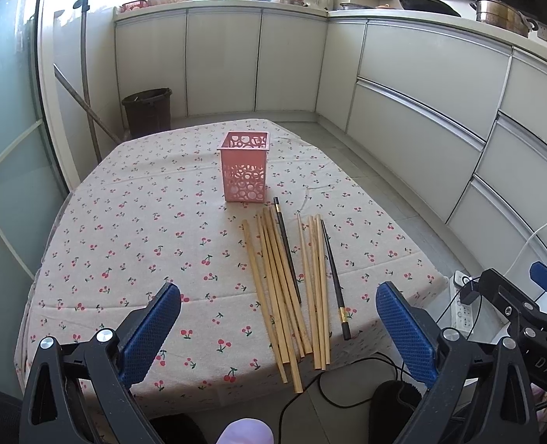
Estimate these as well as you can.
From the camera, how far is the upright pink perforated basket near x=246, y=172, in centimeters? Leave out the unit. 36.9
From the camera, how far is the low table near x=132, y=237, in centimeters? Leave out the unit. 32.7
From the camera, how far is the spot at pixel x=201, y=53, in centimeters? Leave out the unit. 101.3
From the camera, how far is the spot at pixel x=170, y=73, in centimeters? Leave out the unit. 103.5
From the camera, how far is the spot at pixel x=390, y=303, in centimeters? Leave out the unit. 9.2
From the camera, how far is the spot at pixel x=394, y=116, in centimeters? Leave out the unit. 82.9
